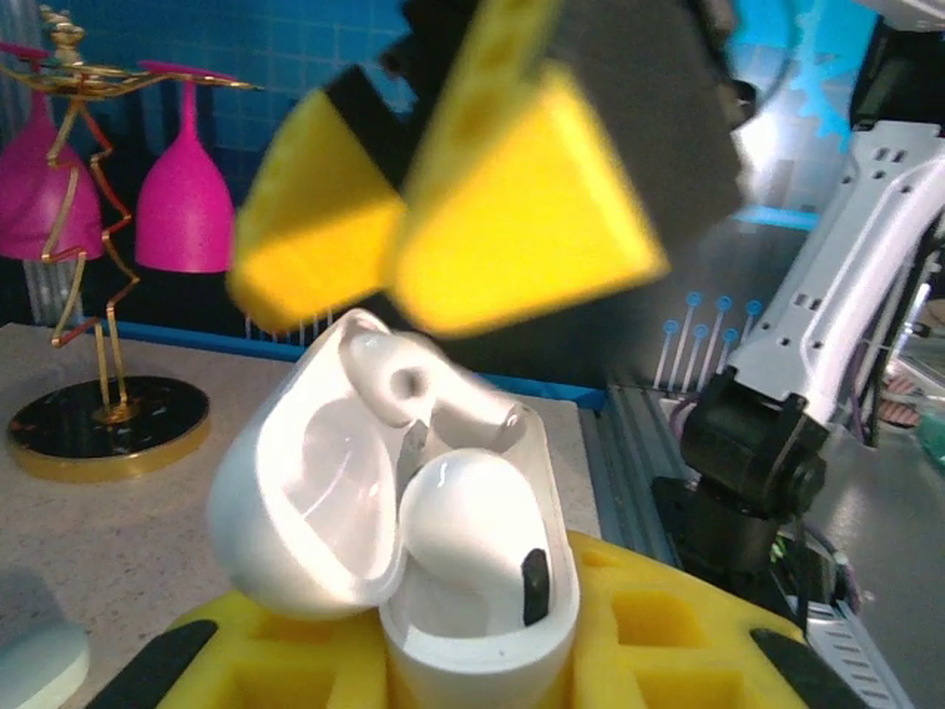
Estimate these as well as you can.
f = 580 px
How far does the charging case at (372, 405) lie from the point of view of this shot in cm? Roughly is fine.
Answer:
8
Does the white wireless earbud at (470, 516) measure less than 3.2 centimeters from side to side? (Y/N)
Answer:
Y
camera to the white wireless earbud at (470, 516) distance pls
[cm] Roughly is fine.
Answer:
6
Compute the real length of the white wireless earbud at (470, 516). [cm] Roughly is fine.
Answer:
2
